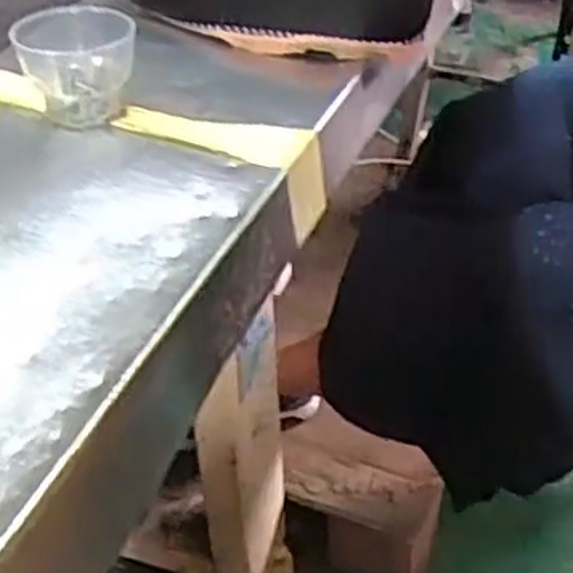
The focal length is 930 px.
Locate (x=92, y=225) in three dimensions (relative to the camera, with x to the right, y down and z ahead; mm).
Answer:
(-93, -30, 453)

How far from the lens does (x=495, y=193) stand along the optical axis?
76.1cm

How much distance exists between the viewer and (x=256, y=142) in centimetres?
50.1

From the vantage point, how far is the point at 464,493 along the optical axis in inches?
34.11

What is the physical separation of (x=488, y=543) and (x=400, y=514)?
129 mm

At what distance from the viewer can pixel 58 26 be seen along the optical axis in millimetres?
518

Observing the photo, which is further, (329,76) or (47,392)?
(329,76)

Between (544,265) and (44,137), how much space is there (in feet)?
1.215

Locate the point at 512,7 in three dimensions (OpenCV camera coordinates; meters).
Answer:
(0.509, -0.629, 2.025)

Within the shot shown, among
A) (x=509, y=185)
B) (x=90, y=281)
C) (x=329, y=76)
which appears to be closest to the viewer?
(x=90, y=281)

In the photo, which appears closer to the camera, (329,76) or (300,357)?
(329,76)

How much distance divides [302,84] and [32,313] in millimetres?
263

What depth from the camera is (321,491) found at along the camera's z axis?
3.375ft

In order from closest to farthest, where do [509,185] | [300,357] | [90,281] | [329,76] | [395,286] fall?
1. [90,281]
2. [329,76]
3. [509,185]
4. [395,286]
5. [300,357]

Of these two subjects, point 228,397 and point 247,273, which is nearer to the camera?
point 247,273

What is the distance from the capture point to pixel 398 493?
3.338ft

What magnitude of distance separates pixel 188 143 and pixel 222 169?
3.4 cm

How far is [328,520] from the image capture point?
1031mm

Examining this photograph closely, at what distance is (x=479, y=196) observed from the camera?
2.515ft

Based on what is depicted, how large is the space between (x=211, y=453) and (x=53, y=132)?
427 millimetres

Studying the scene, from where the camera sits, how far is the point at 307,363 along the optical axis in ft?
3.223

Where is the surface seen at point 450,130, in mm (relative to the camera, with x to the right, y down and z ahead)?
(138, -132, 769)

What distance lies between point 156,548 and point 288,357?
256 mm
